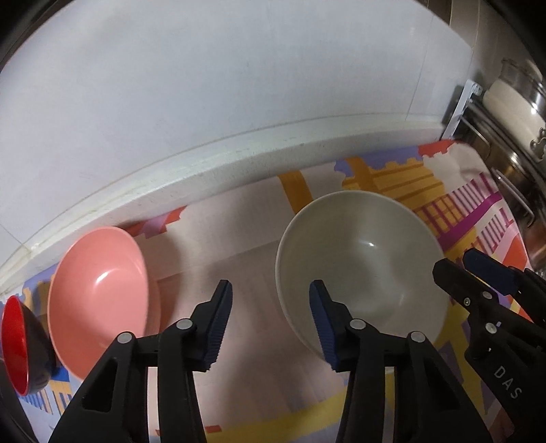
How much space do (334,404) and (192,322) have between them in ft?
0.41

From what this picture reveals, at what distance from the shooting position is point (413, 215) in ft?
0.43

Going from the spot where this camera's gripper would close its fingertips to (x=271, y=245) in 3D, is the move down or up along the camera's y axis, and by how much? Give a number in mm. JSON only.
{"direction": "up", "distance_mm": 23}

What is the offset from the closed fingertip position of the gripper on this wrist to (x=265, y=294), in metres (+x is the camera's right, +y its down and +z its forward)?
(-0.004, 0.014, 0.027)

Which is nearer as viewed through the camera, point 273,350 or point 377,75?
point 273,350

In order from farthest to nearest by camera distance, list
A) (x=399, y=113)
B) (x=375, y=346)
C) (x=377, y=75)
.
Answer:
1. (x=399, y=113)
2. (x=377, y=75)
3. (x=375, y=346)

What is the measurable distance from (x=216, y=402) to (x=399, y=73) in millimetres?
370

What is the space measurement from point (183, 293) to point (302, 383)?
4.60 inches

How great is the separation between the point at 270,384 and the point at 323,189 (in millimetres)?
181

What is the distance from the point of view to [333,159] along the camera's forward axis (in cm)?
22.1

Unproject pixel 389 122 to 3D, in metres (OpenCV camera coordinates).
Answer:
(0.160, -0.147, 0.221)

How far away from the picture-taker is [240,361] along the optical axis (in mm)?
130

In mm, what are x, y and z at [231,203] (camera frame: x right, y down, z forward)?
(-37, -26, 193)

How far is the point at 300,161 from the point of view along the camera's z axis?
0.683ft

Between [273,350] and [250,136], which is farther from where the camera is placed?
[250,136]

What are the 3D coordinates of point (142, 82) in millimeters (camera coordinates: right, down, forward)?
(-91, -106, 100)

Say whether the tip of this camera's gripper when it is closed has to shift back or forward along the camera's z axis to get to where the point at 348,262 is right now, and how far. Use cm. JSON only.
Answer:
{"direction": "forward", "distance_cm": 2.9}

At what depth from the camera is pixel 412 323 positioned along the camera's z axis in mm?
112

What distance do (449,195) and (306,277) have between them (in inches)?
9.91

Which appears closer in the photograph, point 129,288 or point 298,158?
point 129,288

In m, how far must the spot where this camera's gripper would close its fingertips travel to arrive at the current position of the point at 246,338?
0.05

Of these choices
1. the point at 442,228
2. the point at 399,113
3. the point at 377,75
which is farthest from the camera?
the point at 399,113

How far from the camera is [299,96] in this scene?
0.16 m

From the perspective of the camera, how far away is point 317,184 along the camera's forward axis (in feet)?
0.68

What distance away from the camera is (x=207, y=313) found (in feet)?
0.28

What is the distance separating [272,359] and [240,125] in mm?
192

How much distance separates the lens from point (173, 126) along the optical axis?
0.14 meters
